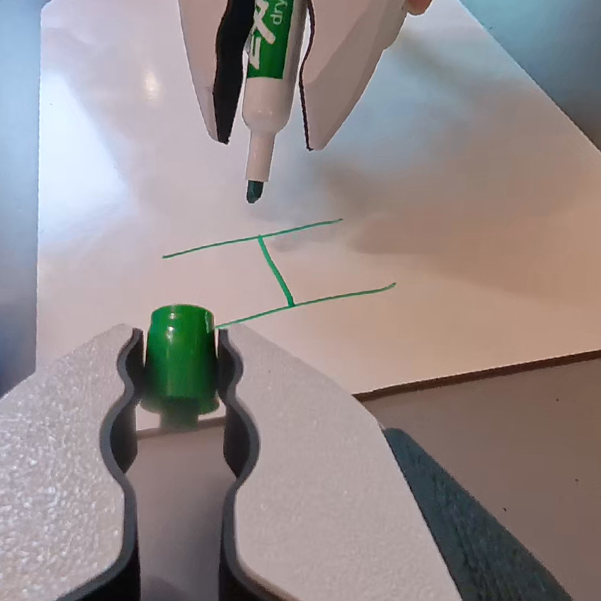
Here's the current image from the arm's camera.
the spot at pixel (232, 264) depth value = 22.2 cm
depth order the spot at pixel (315, 579) vs the spot at pixel (315, 416) - farther = the spot at pixel (315, 416)
depth reading for the spot at pixel (578, 301) = 21.8 cm
3D distance between the spot at pixel (315, 579) and the spot at pixel (232, 264) = 16.3 cm
the spot at pixel (438, 355) vs the spot at pixel (242, 443) nearer = the spot at pixel (242, 443)
distance from camera to the spot at pixel (418, 491) = 8.6 cm
straight-line distance the spot at pixel (315, 416) to the spot at pixel (242, 443) = 1.4 cm
